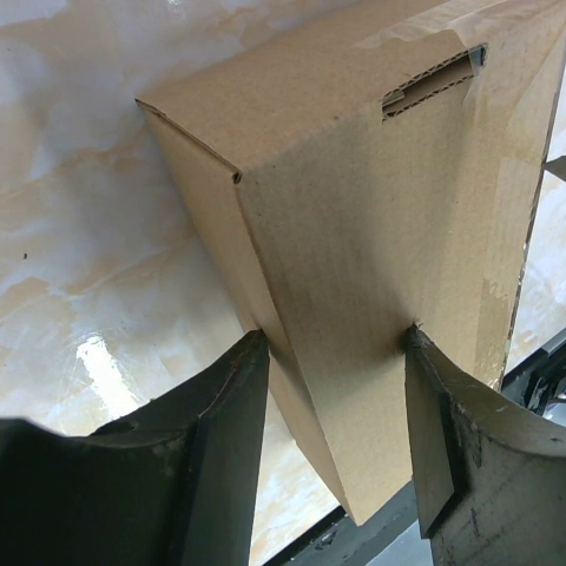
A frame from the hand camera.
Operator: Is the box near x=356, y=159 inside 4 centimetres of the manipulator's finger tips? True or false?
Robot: false
